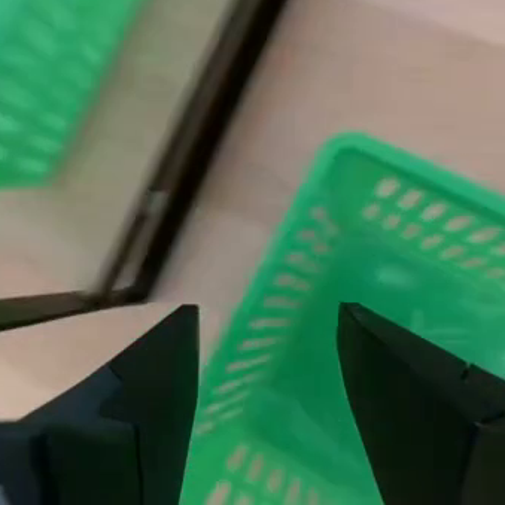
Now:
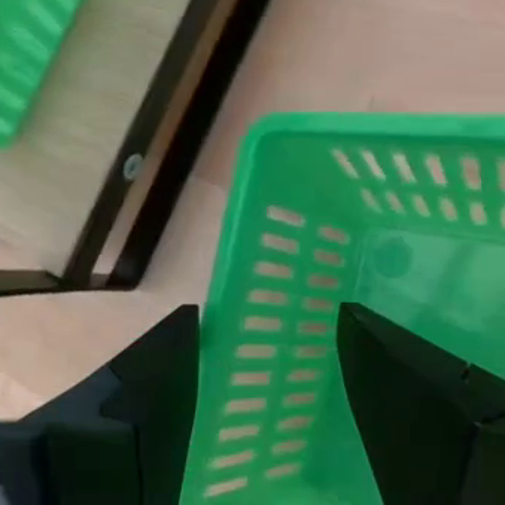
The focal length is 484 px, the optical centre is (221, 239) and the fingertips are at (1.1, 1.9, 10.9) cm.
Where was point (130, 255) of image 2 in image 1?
[145, 273]
